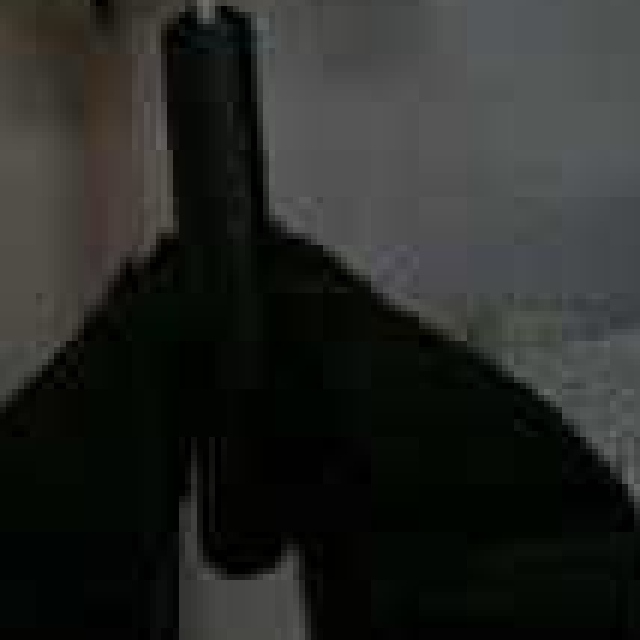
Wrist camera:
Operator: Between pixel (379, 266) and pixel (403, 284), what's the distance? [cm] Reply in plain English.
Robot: Around 0.5 centimeters, point to point.
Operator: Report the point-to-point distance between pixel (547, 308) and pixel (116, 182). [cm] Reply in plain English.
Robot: The distance is about 8.6 centimeters.
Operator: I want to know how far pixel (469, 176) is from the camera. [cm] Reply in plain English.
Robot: Estimated at 19.1 centimeters.
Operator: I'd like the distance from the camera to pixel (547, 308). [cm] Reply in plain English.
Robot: Depth: 19.0 centimeters.
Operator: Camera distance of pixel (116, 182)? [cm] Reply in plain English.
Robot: About 18.4 centimeters.
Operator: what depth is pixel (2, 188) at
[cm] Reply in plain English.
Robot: 18.3 centimeters from the camera.
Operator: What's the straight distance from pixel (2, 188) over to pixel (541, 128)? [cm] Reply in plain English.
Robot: About 10.8 centimeters.
